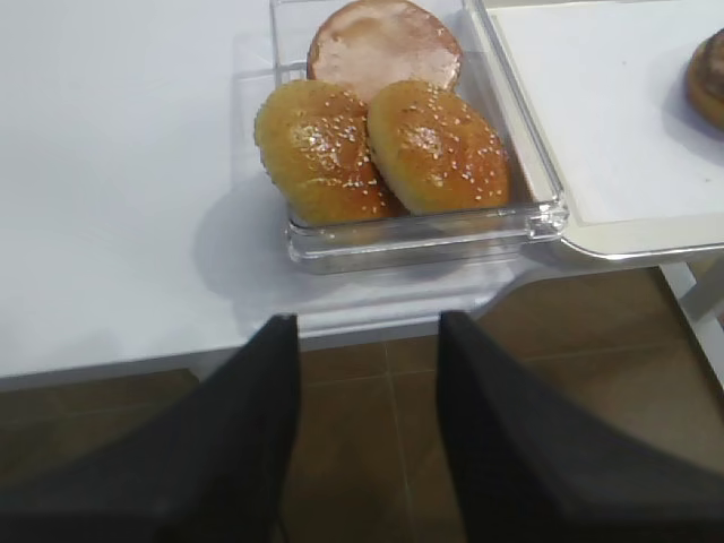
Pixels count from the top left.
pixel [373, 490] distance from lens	37.4 inches
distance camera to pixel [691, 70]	14.6 inches
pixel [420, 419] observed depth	40.2 inches
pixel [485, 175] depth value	10.7 inches
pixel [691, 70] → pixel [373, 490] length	32.0 inches
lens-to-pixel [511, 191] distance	11.5 inches
